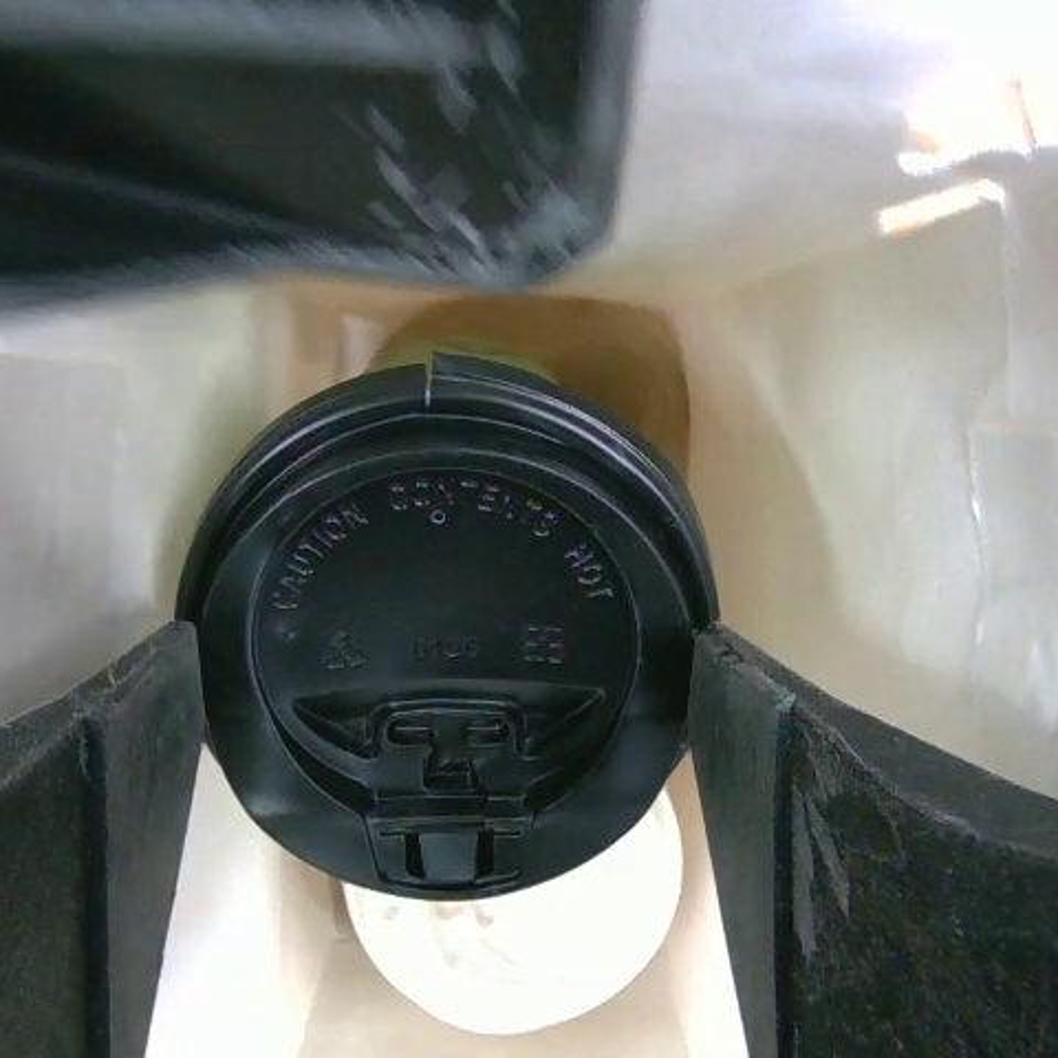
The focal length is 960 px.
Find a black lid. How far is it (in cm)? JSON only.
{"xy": [450, 600], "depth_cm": 14.3}
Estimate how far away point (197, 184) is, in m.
0.06
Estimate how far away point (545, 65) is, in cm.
6.1
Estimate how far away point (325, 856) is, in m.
0.15
